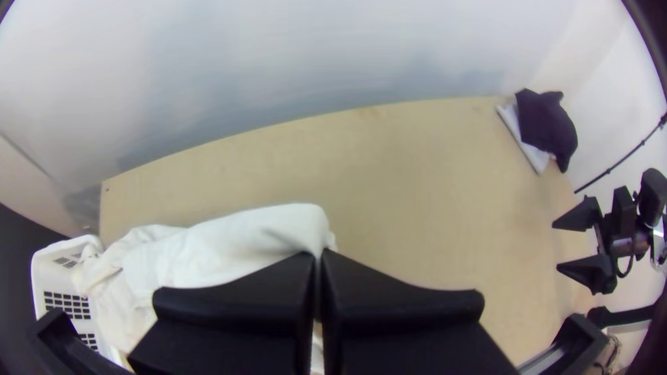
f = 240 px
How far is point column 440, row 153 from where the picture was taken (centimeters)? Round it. 42
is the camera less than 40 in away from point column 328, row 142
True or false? True
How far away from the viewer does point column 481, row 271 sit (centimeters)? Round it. 33
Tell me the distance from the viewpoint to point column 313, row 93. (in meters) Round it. 0.54
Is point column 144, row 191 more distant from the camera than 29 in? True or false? False
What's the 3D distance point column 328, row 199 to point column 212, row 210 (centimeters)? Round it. 19
